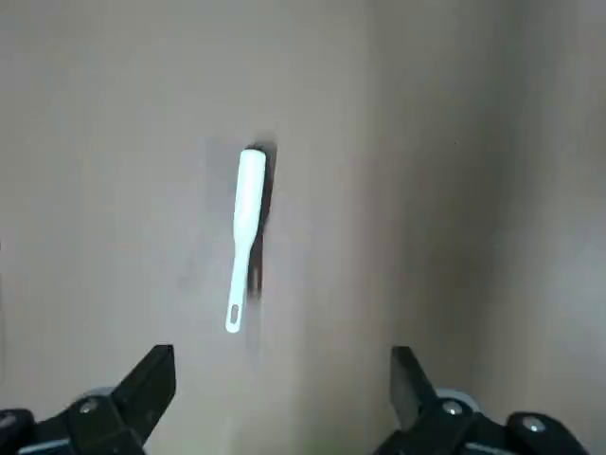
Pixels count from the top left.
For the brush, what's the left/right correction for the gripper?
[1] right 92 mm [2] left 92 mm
2

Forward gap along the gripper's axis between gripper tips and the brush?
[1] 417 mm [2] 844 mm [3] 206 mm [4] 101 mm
1

